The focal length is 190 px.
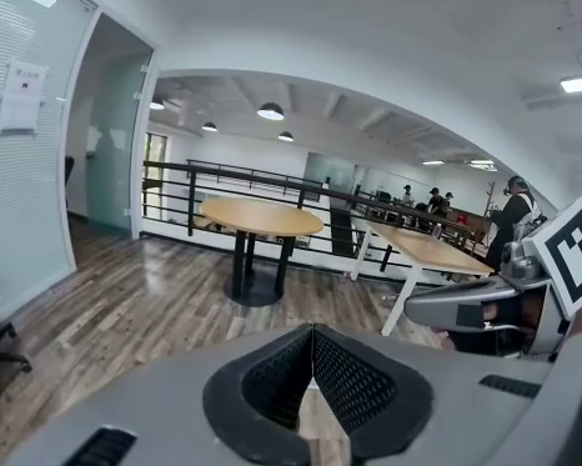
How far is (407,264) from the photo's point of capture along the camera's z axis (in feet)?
8.430

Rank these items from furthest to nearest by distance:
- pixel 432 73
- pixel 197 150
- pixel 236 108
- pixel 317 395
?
pixel 197 150, pixel 236 108, pixel 432 73, pixel 317 395

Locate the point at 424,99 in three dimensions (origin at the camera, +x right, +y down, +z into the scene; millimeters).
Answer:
(1560, -1629, 1643)

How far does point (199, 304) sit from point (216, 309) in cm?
14.9

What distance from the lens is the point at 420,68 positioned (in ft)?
5.018

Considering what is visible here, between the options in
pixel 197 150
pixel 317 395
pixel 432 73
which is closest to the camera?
pixel 317 395

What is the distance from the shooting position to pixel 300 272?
7.065ft

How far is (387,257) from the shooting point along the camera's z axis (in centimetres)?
228.6

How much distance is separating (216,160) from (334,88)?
20.675 ft

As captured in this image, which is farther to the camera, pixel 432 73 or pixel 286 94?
pixel 286 94

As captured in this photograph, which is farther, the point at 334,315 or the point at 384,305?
the point at 384,305

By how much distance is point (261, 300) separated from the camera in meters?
1.583

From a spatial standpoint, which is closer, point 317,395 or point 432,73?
point 317,395

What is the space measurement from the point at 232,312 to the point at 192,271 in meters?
0.695

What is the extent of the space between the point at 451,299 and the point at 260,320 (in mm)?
1444

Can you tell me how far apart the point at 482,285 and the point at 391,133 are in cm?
715.3

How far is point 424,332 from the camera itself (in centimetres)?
141.4

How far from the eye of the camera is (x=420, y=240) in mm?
1697

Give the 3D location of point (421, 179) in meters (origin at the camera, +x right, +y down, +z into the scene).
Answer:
(5.259, -2.208, 6.426)

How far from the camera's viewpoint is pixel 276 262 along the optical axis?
2.277m

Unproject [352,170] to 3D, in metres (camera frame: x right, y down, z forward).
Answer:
(2.442, -2.517, 7.040)

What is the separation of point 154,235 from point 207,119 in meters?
6.031

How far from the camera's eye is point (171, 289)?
4.820 feet
